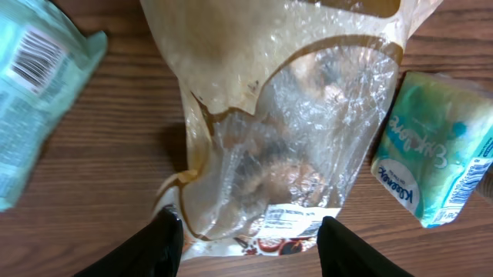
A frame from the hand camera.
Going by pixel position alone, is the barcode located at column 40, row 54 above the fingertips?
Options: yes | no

yes

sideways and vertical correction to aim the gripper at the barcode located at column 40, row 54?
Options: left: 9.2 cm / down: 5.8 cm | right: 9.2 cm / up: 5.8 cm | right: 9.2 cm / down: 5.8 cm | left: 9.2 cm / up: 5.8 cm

left: 9.2 cm / up: 5.8 cm

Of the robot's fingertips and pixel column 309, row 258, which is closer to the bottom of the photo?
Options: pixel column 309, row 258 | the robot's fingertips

pixel column 309, row 258

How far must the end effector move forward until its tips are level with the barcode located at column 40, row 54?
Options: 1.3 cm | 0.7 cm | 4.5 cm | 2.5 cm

4.5 cm

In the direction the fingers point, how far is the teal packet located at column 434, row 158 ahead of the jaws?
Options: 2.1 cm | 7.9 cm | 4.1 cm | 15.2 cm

4.1 cm

